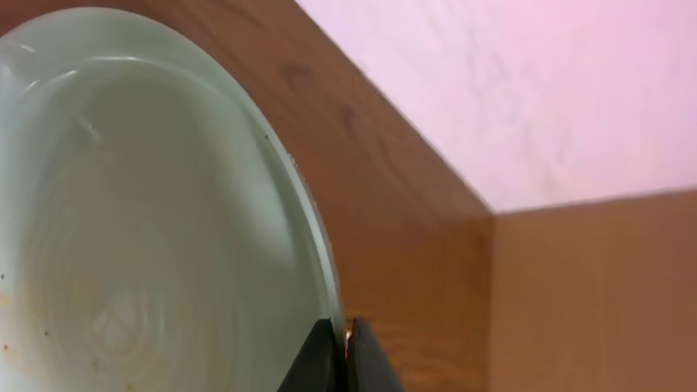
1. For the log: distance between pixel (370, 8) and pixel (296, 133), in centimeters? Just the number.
16.2
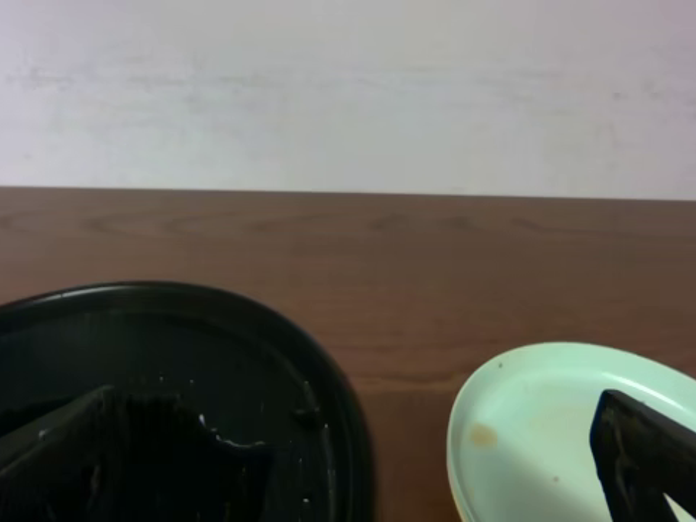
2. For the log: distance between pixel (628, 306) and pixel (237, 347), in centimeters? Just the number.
33.3
